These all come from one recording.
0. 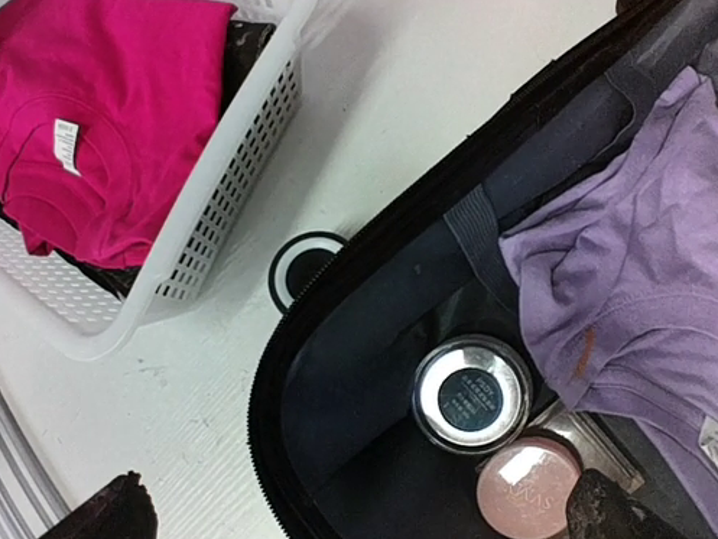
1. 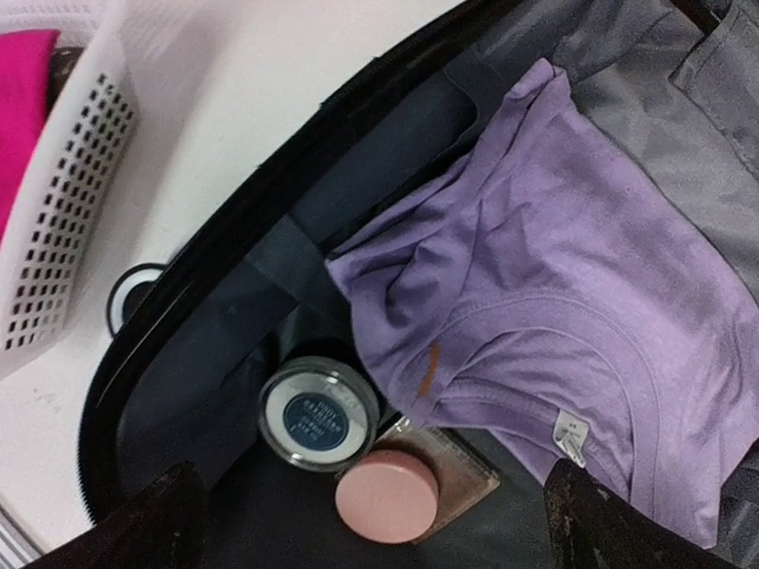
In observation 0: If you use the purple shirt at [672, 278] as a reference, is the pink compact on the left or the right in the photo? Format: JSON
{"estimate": "left"}

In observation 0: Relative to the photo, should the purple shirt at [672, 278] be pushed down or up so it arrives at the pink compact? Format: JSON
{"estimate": "down"}

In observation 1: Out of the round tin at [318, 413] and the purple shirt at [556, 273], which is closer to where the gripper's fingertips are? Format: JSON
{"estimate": "round tin"}

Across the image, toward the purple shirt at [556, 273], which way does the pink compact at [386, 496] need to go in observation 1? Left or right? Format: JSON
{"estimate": "right"}

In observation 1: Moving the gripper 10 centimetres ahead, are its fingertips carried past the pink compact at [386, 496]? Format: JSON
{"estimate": true}

